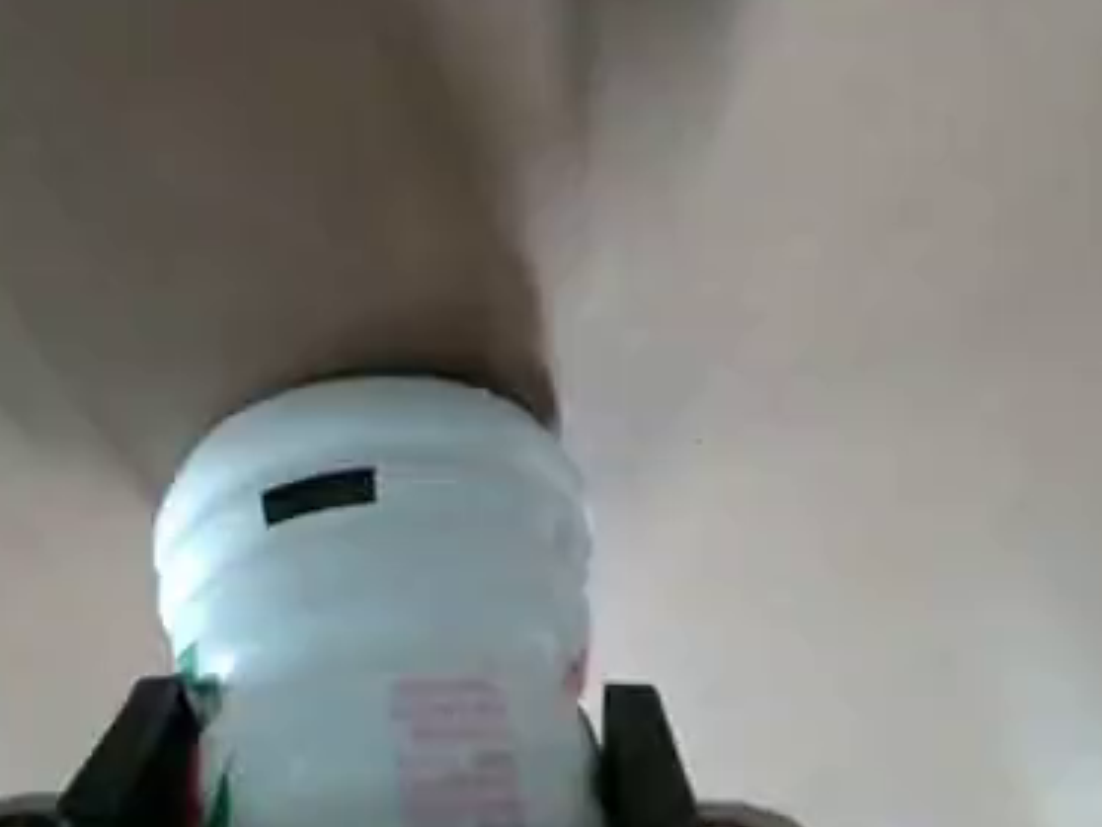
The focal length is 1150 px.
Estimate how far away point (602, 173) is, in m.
0.128
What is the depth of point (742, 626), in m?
0.252
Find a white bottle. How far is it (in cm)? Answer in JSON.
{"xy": [371, 540], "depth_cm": 13.7}
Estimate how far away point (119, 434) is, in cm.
15.6
